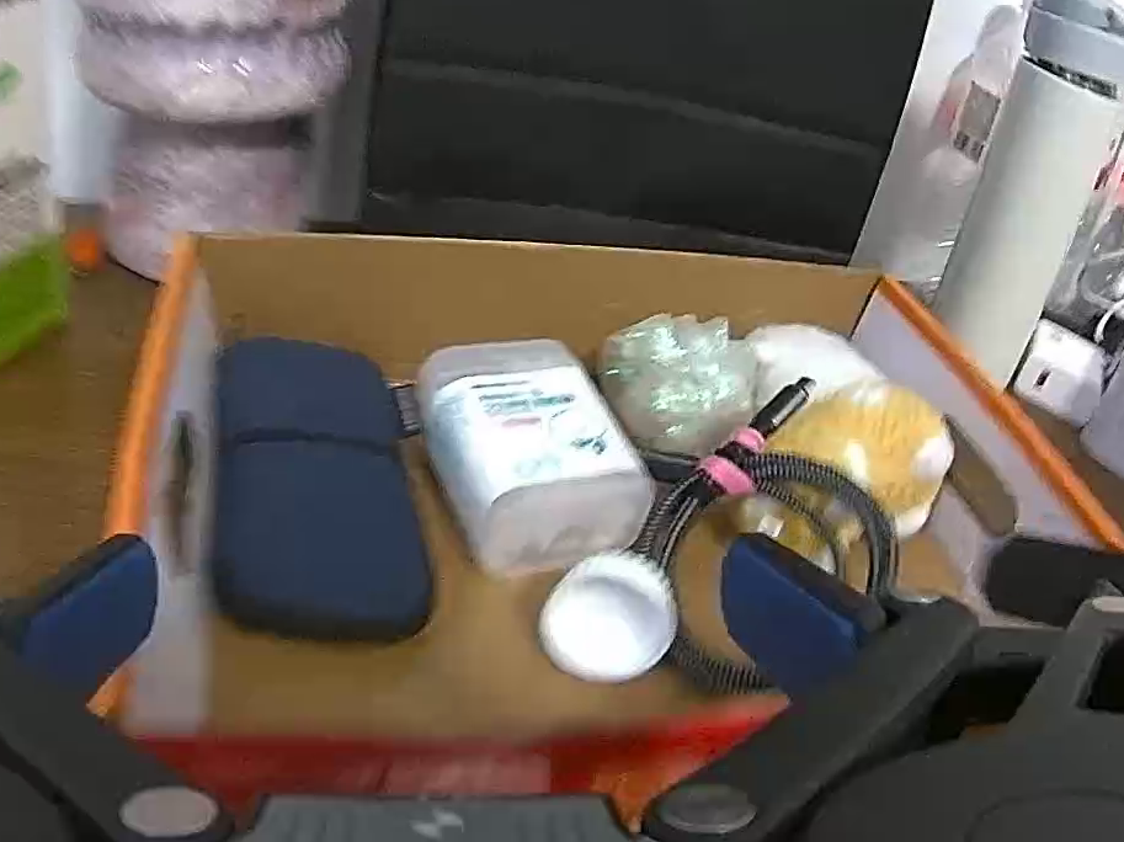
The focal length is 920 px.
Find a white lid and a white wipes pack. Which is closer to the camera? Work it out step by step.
White lid: at (607, 621), depth ≈ 27.7 cm
White wipes pack: at (527, 448), depth ≈ 30.9 cm
Depths: 27.7 < 30.9
Closer: white lid
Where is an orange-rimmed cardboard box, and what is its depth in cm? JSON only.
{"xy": [1056, 467], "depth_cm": 29.0}
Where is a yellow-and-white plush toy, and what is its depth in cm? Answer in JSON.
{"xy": [884, 442], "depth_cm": 32.1}
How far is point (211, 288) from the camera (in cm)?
35.8
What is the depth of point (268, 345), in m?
0.355
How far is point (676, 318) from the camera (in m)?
0.372
